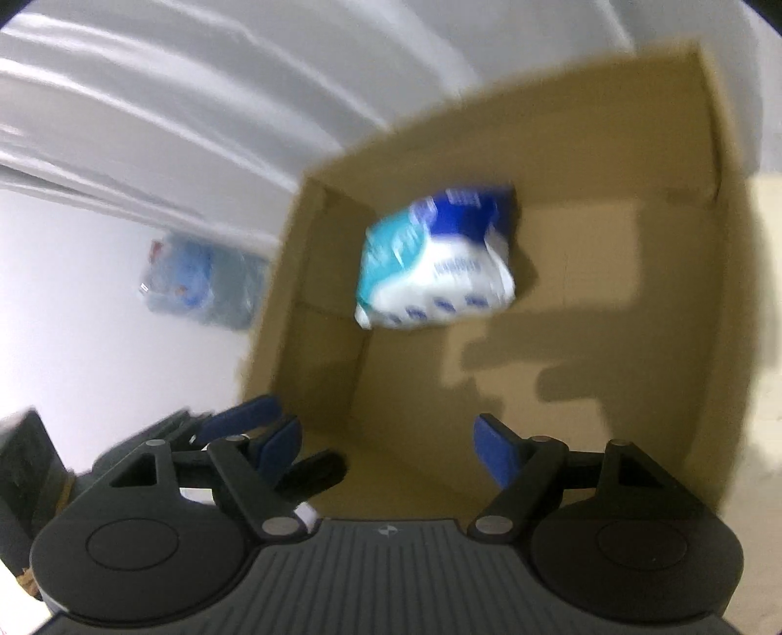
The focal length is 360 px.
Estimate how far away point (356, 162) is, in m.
0.225
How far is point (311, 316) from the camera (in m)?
0.284
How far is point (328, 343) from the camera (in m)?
0.295
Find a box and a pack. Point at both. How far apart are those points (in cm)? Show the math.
Box: pixel (610, 161), depth ~ 14.6 cm
Pack: pixel (434, 264), depth ~ 20.5 cm
Gap across the image ~ 10.3 cm
Depth gap = 20.5 - 14.6 = 5.9 cm
Total distance = sqrt(gap across the image**2 + depth gap**2) = sqrt(10.3**2 + 5.9**2) = 11.9 cm
